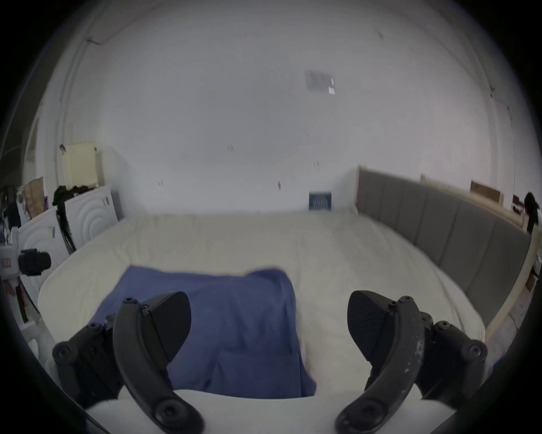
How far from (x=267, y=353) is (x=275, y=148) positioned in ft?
3.631

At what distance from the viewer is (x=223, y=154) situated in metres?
1.060

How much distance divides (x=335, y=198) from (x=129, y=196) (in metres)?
1.863

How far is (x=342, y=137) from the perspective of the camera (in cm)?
101.6

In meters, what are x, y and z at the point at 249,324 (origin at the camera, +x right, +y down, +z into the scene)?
(-0.051, 0.258, 0.331)

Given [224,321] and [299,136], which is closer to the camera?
[224,321]

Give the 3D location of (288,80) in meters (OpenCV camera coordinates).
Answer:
(0.123, -0.973, 0.868)

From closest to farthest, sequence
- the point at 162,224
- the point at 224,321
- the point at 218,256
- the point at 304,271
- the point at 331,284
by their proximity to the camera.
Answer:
the point at 224,321, the point at 331,284, the point at 304,271, the point at 218,256, the point at 162,224

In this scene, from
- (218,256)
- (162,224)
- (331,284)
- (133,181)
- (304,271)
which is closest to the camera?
(331,284)

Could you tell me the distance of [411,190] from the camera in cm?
52.2

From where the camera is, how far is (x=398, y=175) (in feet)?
3.599

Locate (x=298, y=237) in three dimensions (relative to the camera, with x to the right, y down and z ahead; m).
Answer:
(0.129, 0.093, 0.744)

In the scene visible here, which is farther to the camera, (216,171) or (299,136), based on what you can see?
(216,171)

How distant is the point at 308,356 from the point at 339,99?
141.3 centimetres

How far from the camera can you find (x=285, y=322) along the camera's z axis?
0.333 m

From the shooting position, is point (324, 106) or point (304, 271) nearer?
point (304, 271)

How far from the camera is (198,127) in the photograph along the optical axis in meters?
0.982

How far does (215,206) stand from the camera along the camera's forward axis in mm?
1187

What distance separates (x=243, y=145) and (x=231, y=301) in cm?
98.3

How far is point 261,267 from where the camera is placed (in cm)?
54.9

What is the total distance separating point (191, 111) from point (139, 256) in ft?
3.407

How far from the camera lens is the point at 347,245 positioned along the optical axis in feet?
2.091

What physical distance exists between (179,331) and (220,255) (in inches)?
22.99
